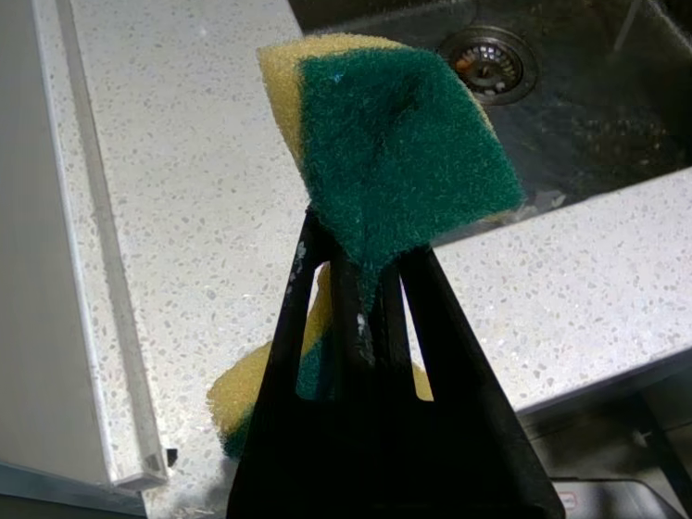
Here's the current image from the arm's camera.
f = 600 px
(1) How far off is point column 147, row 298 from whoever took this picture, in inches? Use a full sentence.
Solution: The camera is separated from point column 147, row 298 by 13.3 inches.
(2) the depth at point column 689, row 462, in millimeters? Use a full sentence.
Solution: The depth of point column 689, row 462 is 985 millimeters.
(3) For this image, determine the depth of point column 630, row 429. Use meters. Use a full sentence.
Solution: Seen from the camera, point column 630, row 429 lies at a depth of 1.079 meters.
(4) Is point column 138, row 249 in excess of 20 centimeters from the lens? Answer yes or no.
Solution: Yes
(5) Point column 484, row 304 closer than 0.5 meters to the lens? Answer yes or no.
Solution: Yes
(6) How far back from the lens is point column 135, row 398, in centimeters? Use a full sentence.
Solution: Point column 135, row 398 is at a depth of 27.9 centimeters.
